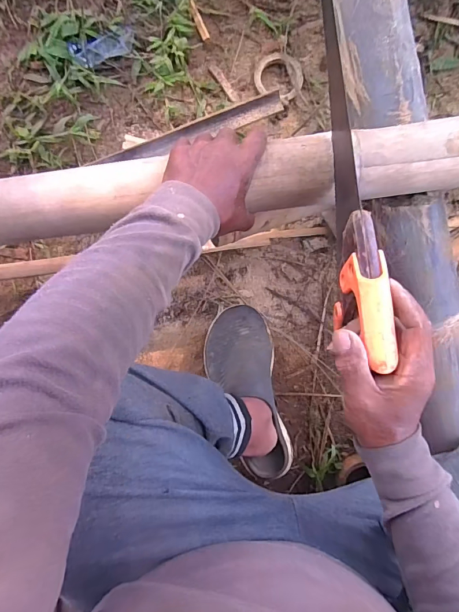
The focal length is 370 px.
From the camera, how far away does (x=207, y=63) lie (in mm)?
651

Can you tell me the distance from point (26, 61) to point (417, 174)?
64.5cm

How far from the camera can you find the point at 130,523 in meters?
0.310

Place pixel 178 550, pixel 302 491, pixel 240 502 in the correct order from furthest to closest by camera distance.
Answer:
1. pixel 302 491
2. pixel 240 502
3. pixel 178 550

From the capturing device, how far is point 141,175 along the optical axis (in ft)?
1.357

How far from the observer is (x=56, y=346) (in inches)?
8.63

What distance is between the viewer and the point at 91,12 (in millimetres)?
635

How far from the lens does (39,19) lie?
0.631 meters

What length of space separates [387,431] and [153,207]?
27.5 centimetres

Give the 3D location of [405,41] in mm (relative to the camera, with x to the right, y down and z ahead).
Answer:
(209, -313, 443)

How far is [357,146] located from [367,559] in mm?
431

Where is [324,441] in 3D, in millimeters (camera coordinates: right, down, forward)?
(156, 223, 615)

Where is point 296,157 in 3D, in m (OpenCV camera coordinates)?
(0.073, -0.161, 0.406)

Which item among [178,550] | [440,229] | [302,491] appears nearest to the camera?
[178,550]

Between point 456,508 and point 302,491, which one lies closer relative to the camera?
point 456,508

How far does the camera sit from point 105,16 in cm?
63.6

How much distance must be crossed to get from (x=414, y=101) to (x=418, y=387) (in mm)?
353

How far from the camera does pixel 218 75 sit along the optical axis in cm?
65.3

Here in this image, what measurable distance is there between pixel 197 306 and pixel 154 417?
295 mm

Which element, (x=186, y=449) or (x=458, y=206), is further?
(x=458, y=206)

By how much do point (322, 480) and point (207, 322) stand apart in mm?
316

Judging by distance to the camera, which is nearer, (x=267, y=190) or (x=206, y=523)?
(x=206, y=523)

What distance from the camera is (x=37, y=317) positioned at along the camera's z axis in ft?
0.740
